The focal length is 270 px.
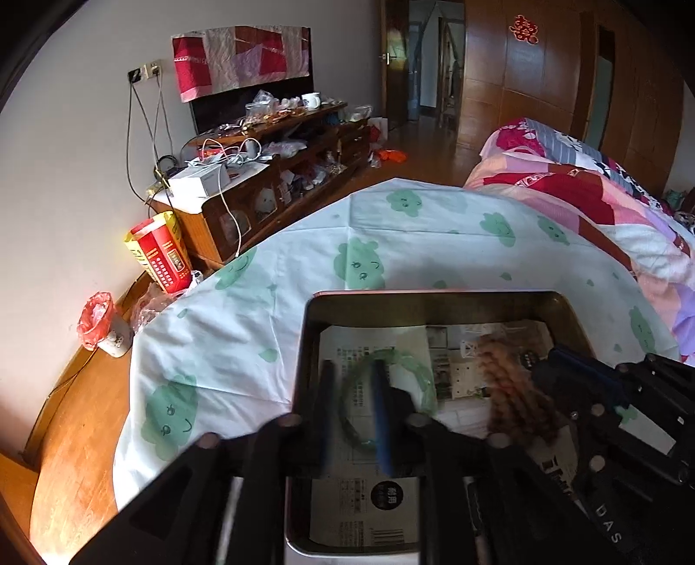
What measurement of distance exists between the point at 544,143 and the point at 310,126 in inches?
49.14

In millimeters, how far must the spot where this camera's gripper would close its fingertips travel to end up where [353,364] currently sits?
50

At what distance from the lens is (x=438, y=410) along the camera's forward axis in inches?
6.14

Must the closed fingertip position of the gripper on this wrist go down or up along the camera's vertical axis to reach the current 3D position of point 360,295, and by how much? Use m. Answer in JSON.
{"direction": "up", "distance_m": 0.037}

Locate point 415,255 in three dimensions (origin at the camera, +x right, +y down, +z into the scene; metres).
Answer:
(0.063, -0.042, 0.250)

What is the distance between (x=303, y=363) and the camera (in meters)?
0.14

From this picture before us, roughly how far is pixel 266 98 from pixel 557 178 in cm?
126.0

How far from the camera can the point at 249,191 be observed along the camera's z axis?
961mm

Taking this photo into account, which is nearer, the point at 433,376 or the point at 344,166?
the point at 433,376

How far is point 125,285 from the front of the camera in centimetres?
95.4

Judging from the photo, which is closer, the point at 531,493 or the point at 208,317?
the point at 531,493

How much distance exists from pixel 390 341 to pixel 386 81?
10.071 feet

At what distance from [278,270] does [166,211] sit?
1.07 metres

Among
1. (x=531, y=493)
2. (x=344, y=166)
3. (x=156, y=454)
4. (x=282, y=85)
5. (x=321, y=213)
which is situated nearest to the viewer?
(x=531, y=493)

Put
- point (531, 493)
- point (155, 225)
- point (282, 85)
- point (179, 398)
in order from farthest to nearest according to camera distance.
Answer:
point (282, 85) > point (155, 225) > point (179, 398) > point (531, 493)

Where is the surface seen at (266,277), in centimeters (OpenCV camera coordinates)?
(-7.4, -1.9, 22.8)

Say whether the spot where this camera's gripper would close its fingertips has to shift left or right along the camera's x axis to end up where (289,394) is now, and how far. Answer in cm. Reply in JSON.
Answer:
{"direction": "left", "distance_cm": 4.0}

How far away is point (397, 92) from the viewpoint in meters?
2.49

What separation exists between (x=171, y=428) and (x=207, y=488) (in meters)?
0.12

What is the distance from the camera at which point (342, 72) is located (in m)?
1.60

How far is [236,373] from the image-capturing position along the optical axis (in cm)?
17.0

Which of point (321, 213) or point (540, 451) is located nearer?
point (540, 451)

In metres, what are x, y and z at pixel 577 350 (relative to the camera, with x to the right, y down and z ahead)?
(0.168, 0.037, 0.141)

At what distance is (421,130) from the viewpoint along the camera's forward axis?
2903mm

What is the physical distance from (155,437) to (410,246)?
272mm

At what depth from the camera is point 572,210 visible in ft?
1.24

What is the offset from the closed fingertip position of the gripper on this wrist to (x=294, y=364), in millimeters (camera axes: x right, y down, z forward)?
(-38, 10, 49)
